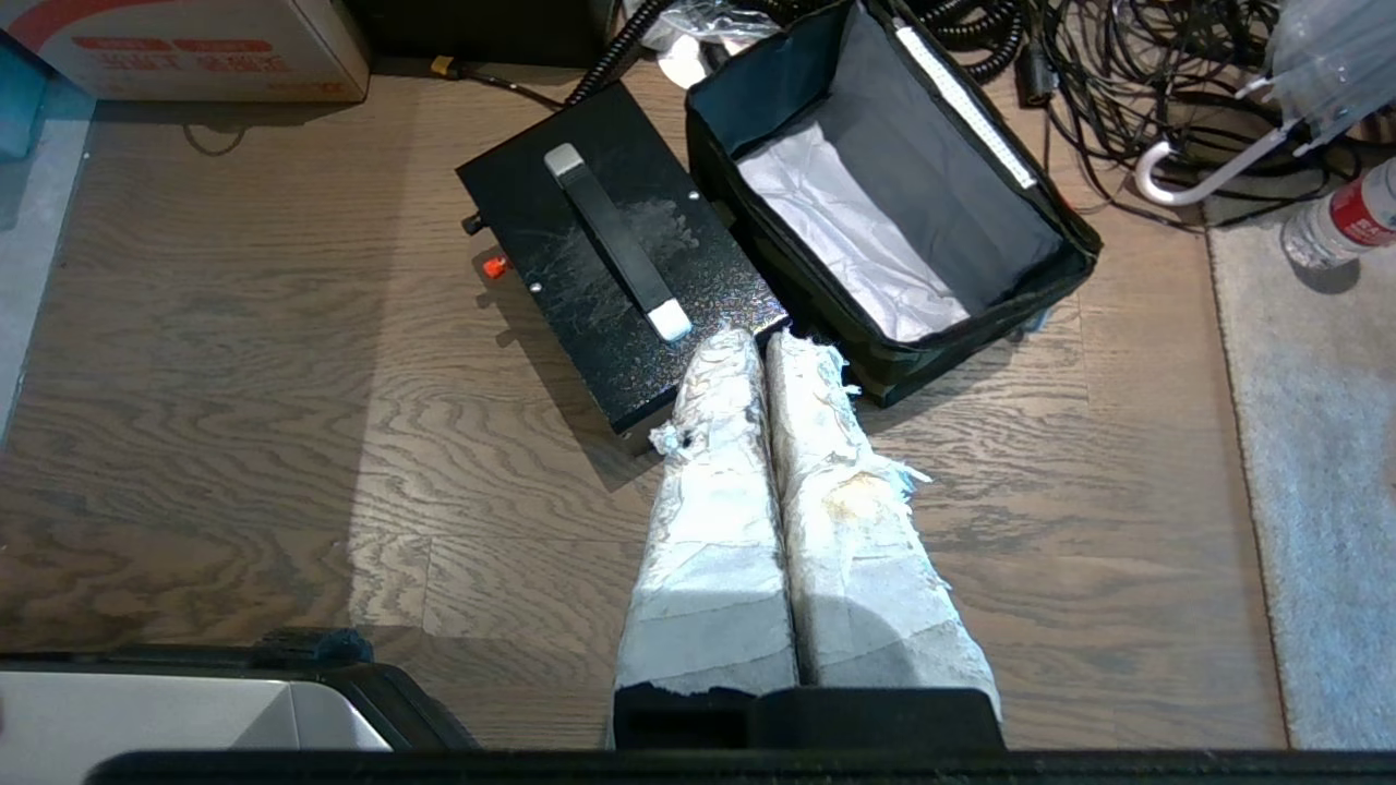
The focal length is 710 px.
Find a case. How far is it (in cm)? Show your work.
Location: (612, 256)
Opposite edges: (543, 314), (712, 209)
Size in pixels = sqrt((712 - 543)^2 + (314 - 209)^2) = 199 px
True size: about 16.0 cm
Depth = focal length * true size / size in pixels = 710 * 16.0 / 199 = 57.1 cm
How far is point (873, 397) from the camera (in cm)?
65.4
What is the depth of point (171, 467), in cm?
67.8
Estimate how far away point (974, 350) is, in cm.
62.9
